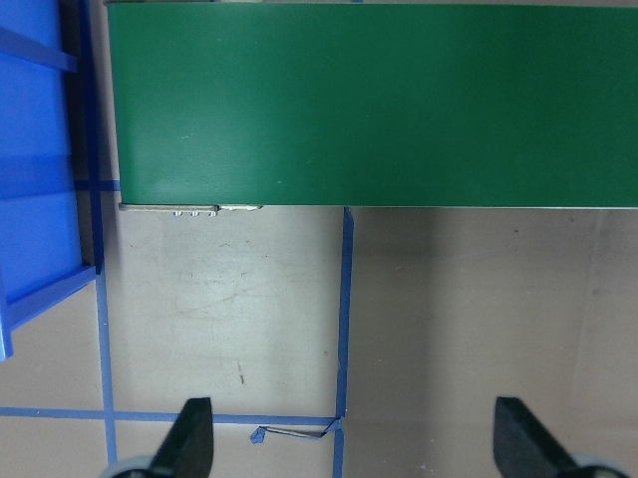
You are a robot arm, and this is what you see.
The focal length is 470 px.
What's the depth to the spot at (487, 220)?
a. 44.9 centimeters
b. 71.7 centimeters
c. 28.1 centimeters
a. 44.9 centimeters
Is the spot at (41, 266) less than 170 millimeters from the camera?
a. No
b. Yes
a. No
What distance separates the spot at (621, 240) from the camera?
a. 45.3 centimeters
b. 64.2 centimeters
a. 45.3 centimeters
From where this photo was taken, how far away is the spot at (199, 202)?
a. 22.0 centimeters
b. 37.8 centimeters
b. 37.8 centimeters
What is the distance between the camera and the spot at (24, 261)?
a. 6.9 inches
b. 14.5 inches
b. 14.5 inches
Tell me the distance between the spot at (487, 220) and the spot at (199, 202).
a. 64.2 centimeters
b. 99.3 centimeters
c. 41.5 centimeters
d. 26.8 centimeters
d. 26.8 centimeters
